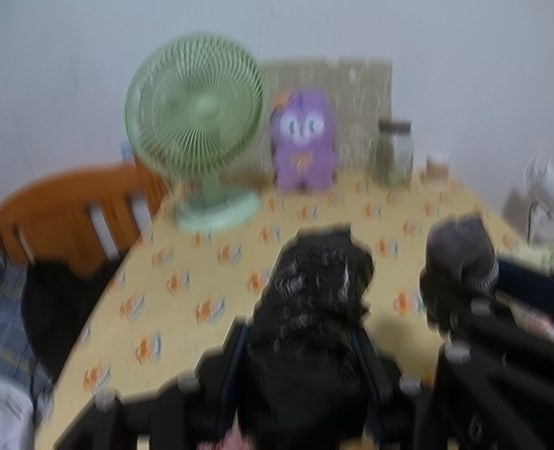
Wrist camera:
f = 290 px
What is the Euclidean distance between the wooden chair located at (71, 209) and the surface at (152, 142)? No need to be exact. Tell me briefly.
About 569 millimetres, straight-line.
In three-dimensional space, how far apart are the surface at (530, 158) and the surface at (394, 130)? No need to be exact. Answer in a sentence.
The distance is about 560 millimetres.
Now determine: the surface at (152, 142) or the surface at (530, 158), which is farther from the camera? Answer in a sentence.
The more distant is the surface at (530, 158).
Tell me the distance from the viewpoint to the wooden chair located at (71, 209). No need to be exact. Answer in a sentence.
It's 703 millimetres away.
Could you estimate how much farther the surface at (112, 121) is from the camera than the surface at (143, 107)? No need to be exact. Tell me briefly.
Around 282 millimetres, I think.
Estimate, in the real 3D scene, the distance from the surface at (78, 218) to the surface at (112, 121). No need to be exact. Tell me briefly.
approx 318 millimetres
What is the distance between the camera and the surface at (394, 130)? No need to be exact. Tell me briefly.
Maybe 527 millimetres.
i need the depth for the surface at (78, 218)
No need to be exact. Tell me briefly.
Approximately 720 millimetres.
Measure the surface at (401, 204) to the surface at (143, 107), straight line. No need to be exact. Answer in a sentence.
I'd say 469 millimetres.
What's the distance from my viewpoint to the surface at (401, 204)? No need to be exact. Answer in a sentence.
The surface at (401, 204) sits about 513 millimetres away.
